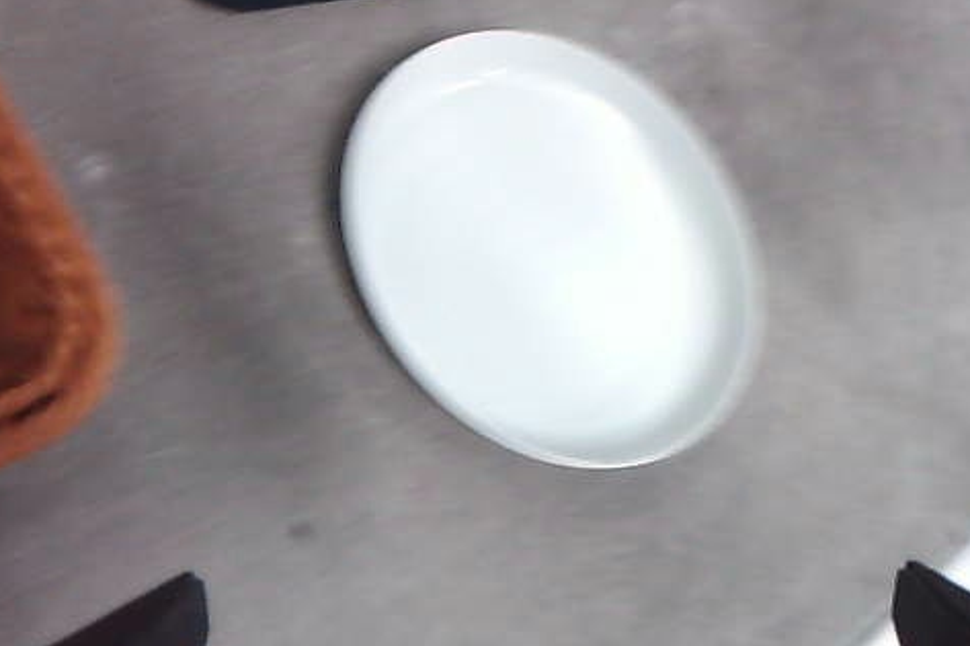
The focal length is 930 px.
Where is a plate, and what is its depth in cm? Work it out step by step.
Pixel: (550, 245)
Endpoints: (423, 52), (680, 447)
Span in pixels = √((680 - 423)² + (447 - 52)²) = 471 px
Real span ≈ 18.9 cm
Depth = focal length × real span / span in pixels = 930 × 18.9 / 471 = 37.3 cm
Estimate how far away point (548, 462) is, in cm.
35.3
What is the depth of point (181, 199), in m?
0.322
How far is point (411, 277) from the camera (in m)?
0.352
